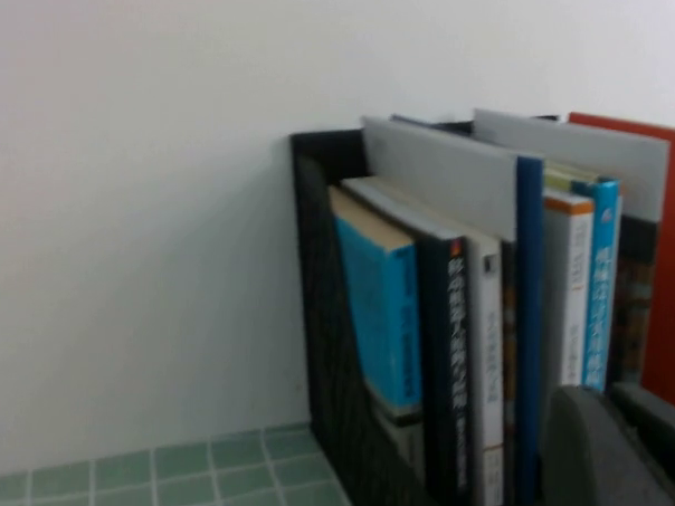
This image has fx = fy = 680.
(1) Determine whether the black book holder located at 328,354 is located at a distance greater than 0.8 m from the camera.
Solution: no
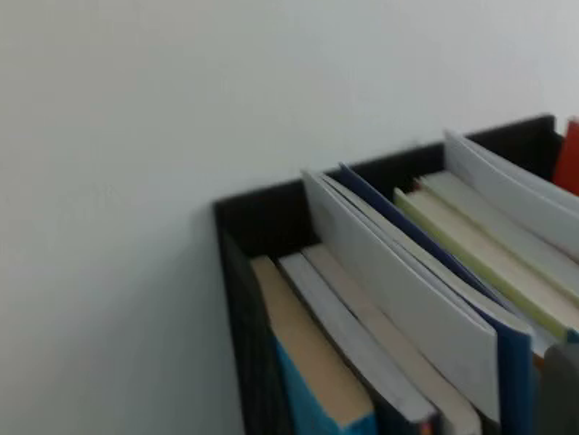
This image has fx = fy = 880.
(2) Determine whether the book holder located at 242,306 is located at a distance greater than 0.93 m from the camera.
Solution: no
